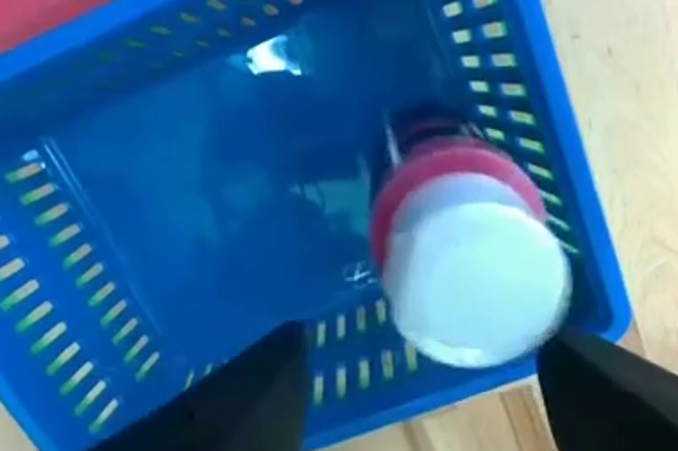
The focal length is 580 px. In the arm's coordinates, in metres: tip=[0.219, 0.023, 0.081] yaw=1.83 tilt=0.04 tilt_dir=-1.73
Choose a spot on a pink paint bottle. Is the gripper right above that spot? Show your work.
Pink paint bottle: at (464, 256)
Where the gripper would land: (423, 216)
Gap right in the image ≈ 0.003 m
Gap up in the image ≈ 0.025 m, ignoring height (the point only appears below the landing spot because of the viewpoint)
Image right, in the arm's axes = (cos(yaw), sin(yaw)) = (cos(1.83), sin(1.83)) = (-0.256, 0.967)
Image up, in the arm's axes = (-sin(yaw), cos(yaw)) = (-0.967, -0.256)
Move = gap right × image right + gap up × image up = 0.003 × (-0.256, 0.967) + 0.025 × (-0.967, -0.256) = (-0.025, -0.003) m
Target = tip + move = (0.219, 0.023) + (-0.025, -0.003) = (0.194, 0.020) m
Distance to move = √((-0.025)² + (-0.003)²) = 0.025 m
Lined up (within 0.02 m)? 0.025 ≥ 0.02, so no
